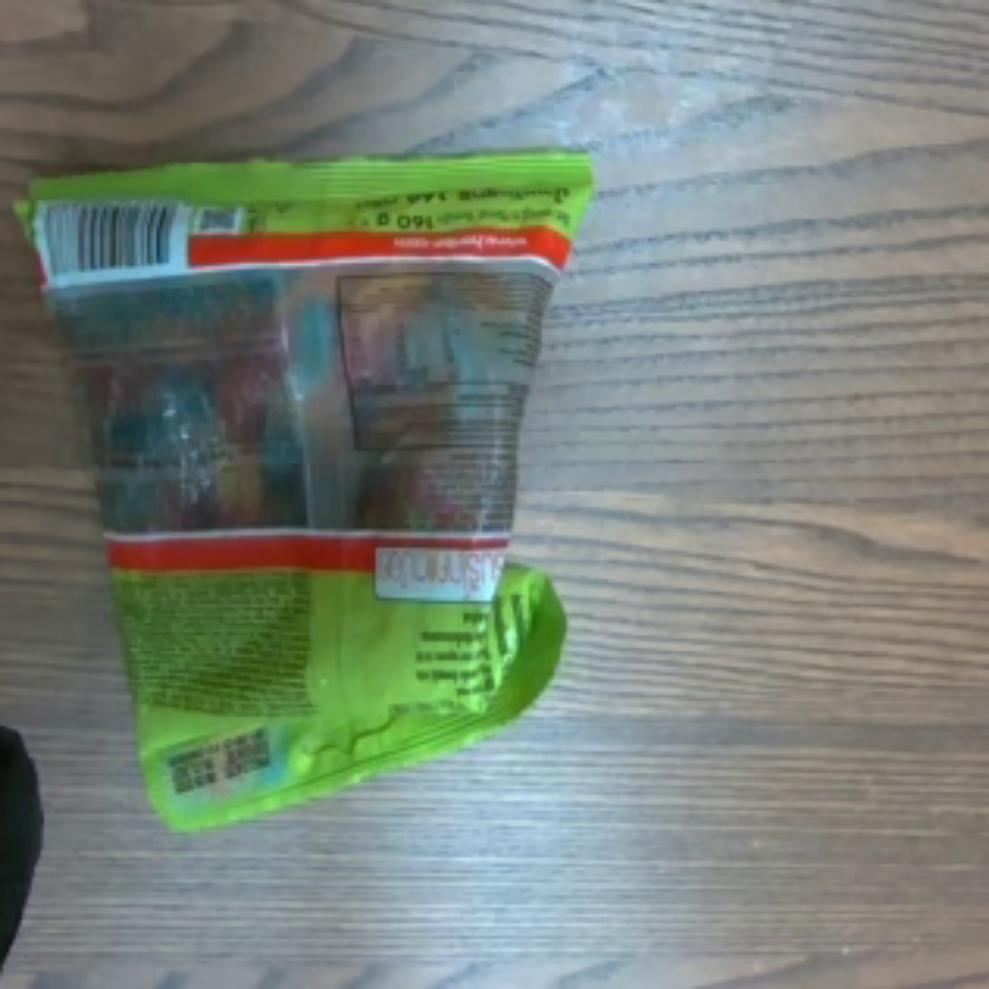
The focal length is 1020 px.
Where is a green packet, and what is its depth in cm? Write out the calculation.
Pixel: (298, 302)
Opposite edges: (299, 165), (427, 755)
Apparent size = √((427 - 299)² + (755 - 165)²) = 604 px
Physical size ≈ 15.3 cm
Distance = focal length × physical size / apparent size = 1020 × 15.3 / 604 = 25.8 cm
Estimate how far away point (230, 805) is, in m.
0.274
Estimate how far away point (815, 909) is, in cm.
35.2
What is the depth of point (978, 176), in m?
0.300
